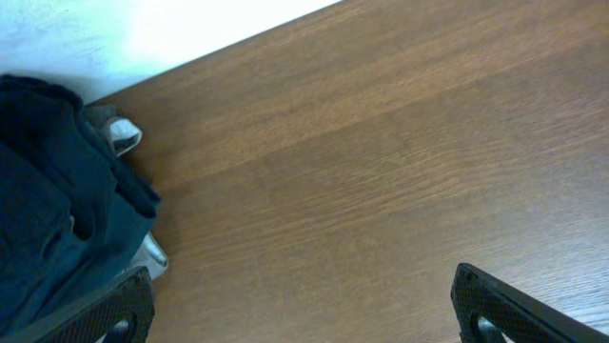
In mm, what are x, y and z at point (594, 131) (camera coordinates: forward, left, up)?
(296, -279, 39)

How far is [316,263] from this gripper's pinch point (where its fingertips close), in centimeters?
23.9

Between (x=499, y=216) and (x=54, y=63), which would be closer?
(x=499, y=216)

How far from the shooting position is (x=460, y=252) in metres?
0.30

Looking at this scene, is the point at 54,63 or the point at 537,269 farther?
the point at 54,63

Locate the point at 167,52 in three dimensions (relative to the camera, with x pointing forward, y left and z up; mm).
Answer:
(369, 165, 143)

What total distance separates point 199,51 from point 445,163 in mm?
316

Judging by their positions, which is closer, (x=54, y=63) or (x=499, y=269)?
(x=499, y=269)

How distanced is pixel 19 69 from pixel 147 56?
0.13 meters

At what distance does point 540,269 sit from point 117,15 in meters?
0.47

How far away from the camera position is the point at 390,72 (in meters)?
0.34

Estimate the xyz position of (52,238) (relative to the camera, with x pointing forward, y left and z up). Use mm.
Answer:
(308, 255, -67)

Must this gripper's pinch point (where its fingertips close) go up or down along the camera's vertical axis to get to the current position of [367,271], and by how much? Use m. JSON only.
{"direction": "down", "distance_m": 0.067}

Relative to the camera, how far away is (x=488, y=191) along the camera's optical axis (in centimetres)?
30.5

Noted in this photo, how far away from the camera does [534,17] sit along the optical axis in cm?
32.2

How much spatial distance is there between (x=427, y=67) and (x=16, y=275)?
0.49m

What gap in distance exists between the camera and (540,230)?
0.29 meters

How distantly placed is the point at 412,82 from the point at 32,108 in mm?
418

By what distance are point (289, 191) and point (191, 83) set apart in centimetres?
18.7

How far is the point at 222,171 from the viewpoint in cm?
36.1

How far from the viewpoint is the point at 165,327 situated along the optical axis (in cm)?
34.6

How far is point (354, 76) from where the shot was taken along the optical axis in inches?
13.71

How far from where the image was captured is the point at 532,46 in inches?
12.50

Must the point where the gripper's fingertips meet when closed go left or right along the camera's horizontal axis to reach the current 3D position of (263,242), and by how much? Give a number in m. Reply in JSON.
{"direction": "left", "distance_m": 0.046}

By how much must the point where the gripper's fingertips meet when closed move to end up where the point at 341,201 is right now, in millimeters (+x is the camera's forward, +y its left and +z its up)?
(236, -39, 3)
